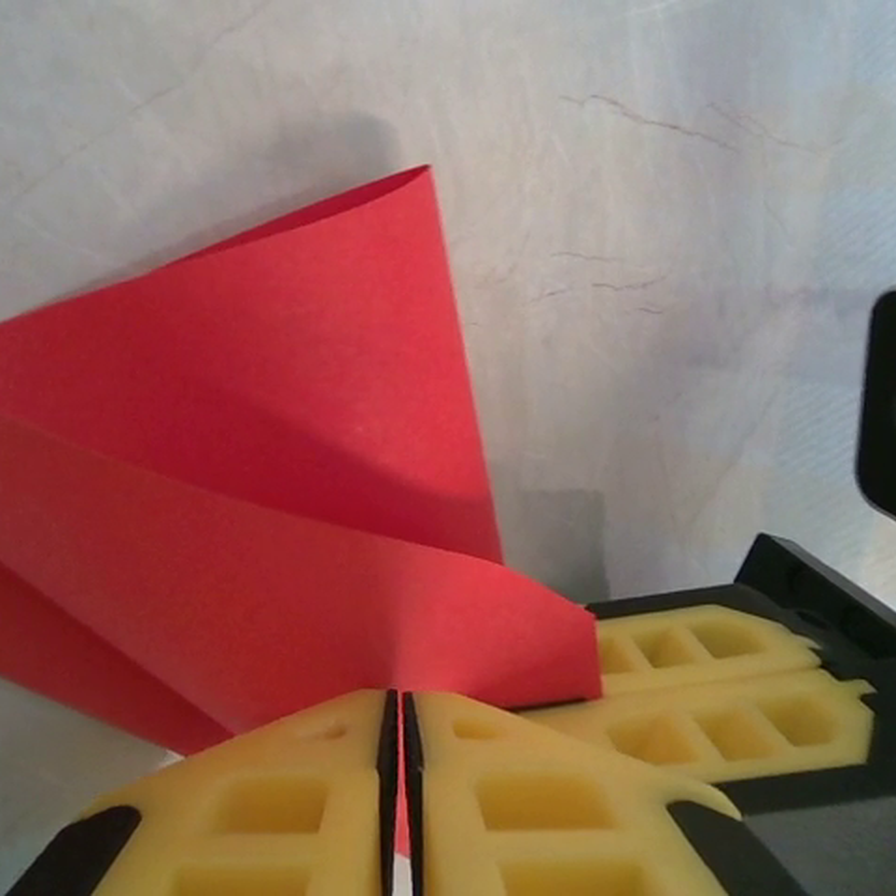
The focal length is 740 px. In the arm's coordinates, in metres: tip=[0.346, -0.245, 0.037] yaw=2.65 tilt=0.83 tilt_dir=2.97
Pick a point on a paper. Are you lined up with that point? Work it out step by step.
Paper: at (183, 499)
Going straight down, the gripper lands at: (309, 677)
Error right in the image: about -0.023 m
Error up in the image: about 0.034 m
Image right, in the arm's axes = (cos(yaw), sin(yaw)) = (cos(2.65), sin(2.65)) = (-0.882, 0.472)
Image up, in the arm's axes = (-sin(yaw), cos(yaw)) = (-0.472, -0.882)
Move = error right * image right + error up * image up = -0.023 * (-0.882, 0.472) + 0.034 * (-0.472, -0.882) = (0.004, -0.041) m
Goal = tip + move = (0.346, -0.245) + (0.004, -0.041) = (0.350, -0.286) m
Length of the move = sqrt(0.004^2 + (-0.041)^2) = 0.041 m
Lined up (within 0.02 m)? 0.041 >= 0.02, so no
